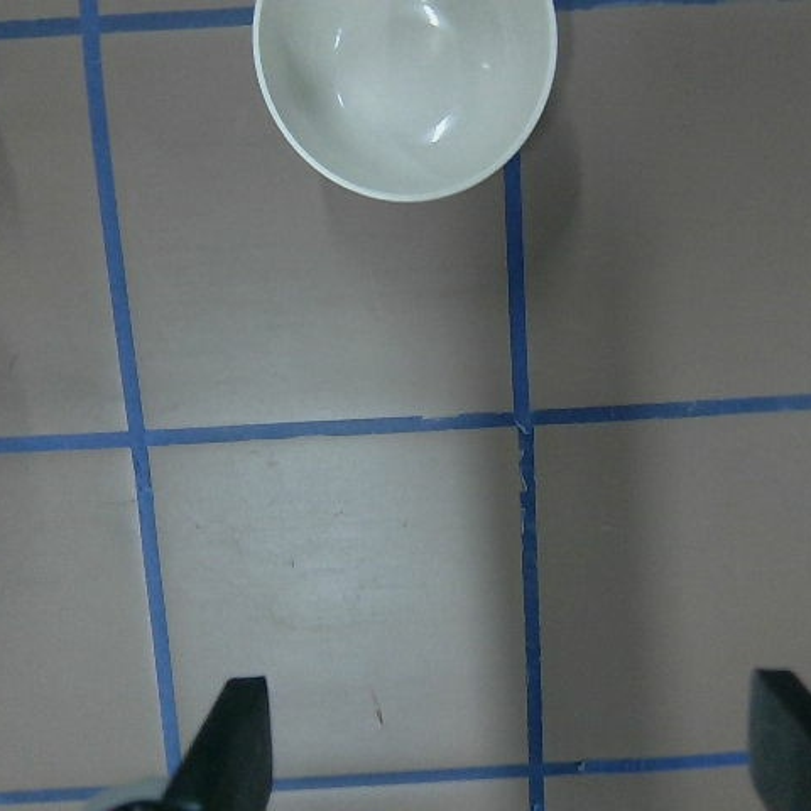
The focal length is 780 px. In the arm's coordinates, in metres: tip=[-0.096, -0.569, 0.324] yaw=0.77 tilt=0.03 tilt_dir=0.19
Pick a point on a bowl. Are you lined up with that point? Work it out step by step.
Bowl: at (408, 100)
Where the gripper would land: (454, 433)
Offset right in the image ≈ -0.023 m
Offset up in the image ≈ 0.198 m
Image right, in the arm's axes = (cos(yaw), sin(yaw)) = (cos(0.77), sin(0.77)) = (0.718, 0.696)
Image up, in the arm's axes = (-sin(yaw), cos(yaw)) = (-0.696, 0.718)
Move = offset right × image right + offset up × image up = -0.023 × (0.718, 0.696) + 0.198 × (-0.696, 0.718) = (-0.154, 0.126) m
Target = tip + move = (-0.096, -0.569) + (-0.154, 0.126) = (-0.250, -0.443) m
Length of the move = √((-0.154)² + 0.126²) = 0.199 m
Lined up (within 0.02 m)? 0.199 ≥ 0.02, so no
